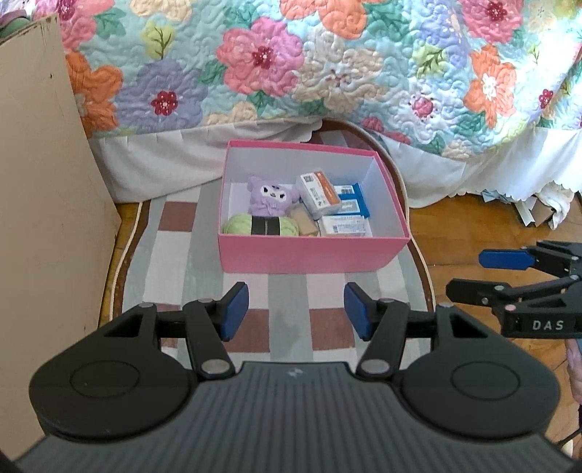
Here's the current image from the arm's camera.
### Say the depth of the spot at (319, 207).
482 mm.

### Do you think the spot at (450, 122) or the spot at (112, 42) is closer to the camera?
The spot at (112, 42).

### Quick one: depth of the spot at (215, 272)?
423 mm.

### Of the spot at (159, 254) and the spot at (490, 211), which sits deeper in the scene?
The spot at (490, 211).

